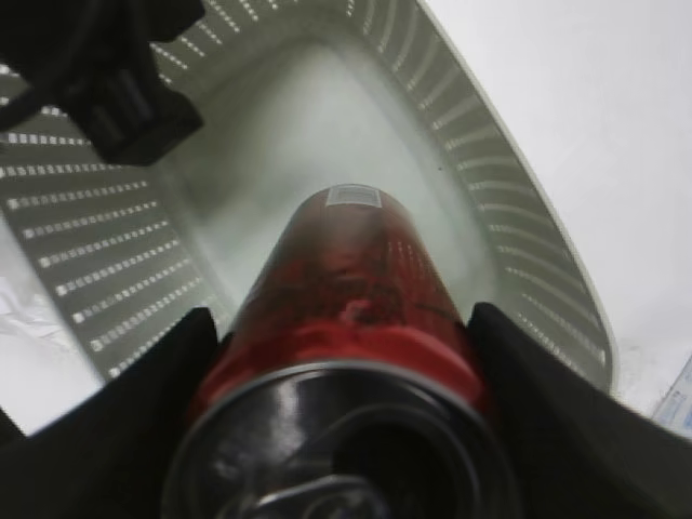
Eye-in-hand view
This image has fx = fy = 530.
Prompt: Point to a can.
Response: (346, 282)

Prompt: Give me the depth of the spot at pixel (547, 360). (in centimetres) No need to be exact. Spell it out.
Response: nine centimetres

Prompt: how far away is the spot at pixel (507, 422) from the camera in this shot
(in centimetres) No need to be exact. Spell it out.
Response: nine centimetres

